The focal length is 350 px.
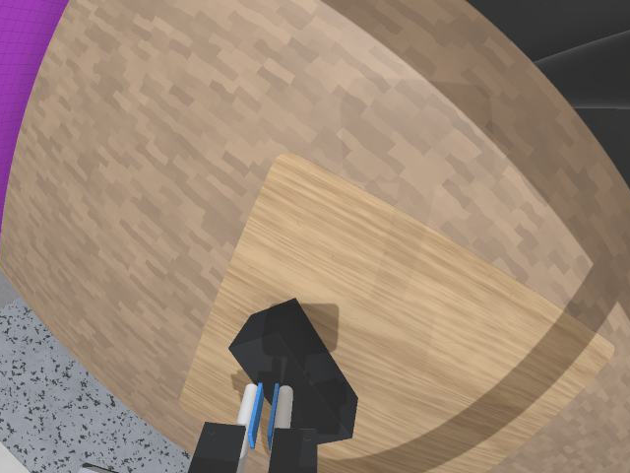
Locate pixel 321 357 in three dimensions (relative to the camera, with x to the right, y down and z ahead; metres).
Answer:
(0.006, 0.118, 0.323)

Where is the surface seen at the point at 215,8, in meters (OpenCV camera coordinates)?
(-0.091, -0.206, 0.256)

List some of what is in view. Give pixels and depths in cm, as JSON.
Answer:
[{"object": "block", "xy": [297, 365], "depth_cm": 28.1}]

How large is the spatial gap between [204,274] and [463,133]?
281 millimetres

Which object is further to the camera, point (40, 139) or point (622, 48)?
point (40, 139)

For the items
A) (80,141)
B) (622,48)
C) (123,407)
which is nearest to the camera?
(622,48)

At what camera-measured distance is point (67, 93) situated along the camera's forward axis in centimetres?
31.2

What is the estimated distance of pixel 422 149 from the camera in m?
0.265

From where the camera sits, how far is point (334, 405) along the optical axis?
30.2 centimetres

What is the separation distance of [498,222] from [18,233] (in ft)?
2.109

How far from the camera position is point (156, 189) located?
0.326 meters

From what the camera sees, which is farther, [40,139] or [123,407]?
[123,407]

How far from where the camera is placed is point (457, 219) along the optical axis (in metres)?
0.278

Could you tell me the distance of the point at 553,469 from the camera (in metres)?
0.355

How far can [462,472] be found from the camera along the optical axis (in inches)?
14.90

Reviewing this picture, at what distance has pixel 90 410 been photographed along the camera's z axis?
0.547m

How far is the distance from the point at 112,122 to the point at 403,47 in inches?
11.66

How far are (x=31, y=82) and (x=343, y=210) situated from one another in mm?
454
